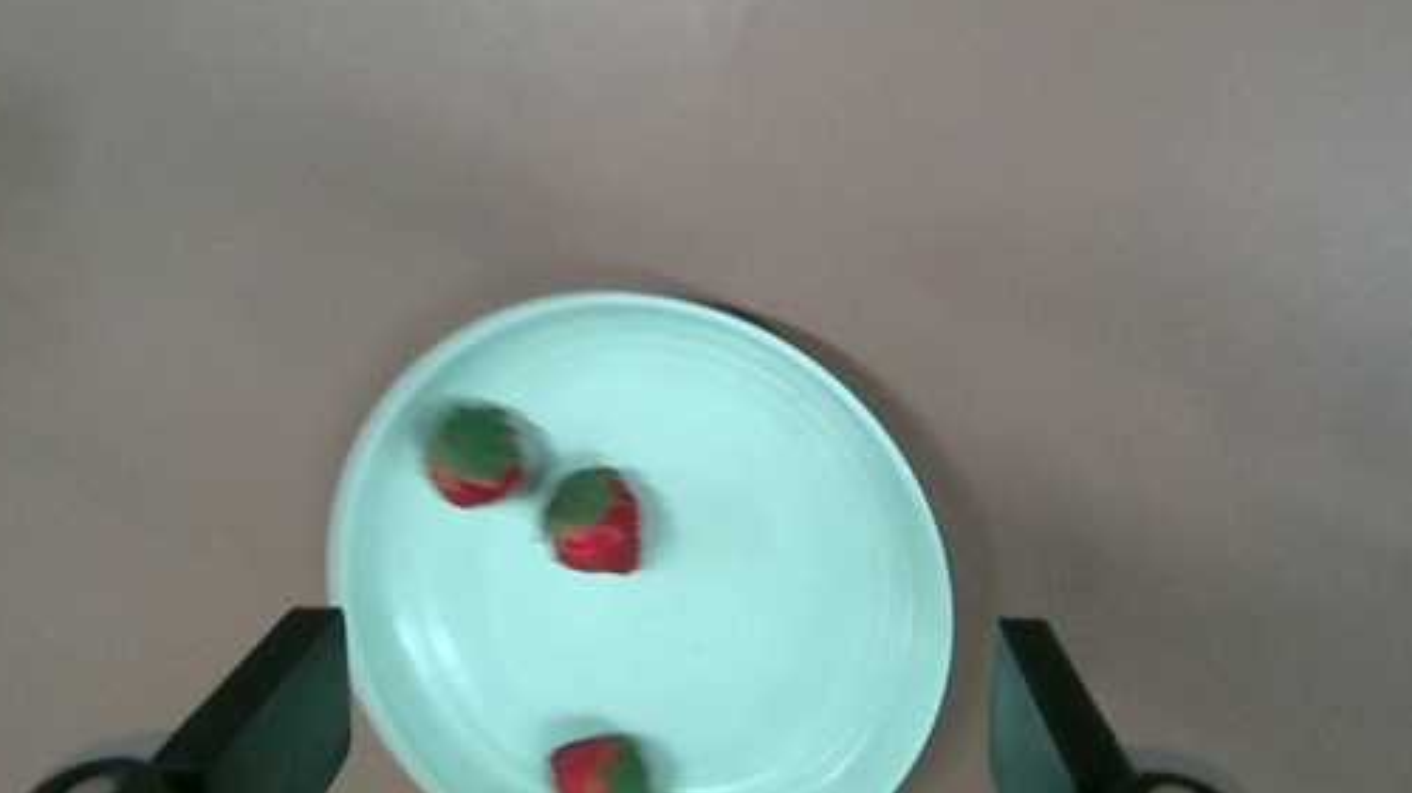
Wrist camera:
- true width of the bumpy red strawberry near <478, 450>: 3.2 cm
